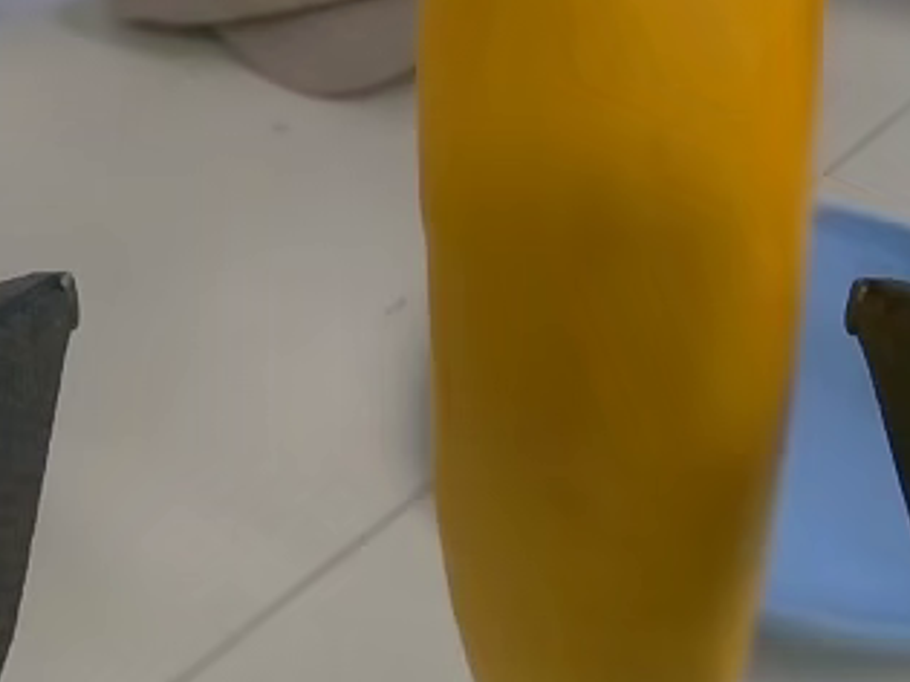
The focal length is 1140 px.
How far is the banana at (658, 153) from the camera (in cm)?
8.5
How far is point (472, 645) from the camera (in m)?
0.102
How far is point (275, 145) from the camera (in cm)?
48.3
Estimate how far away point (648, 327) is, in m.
0.082
